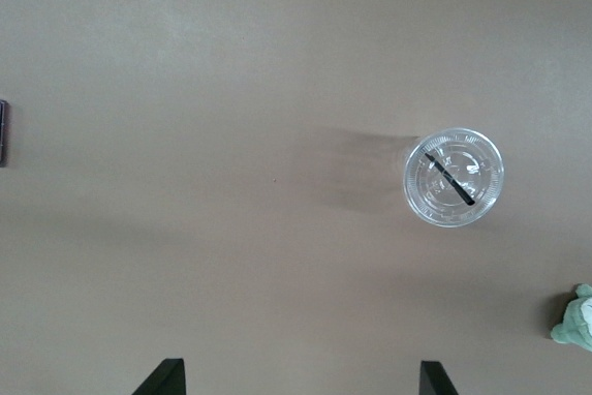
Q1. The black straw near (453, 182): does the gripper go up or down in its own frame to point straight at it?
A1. Move up.

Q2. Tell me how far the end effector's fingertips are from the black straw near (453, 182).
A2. Close to 11 in.

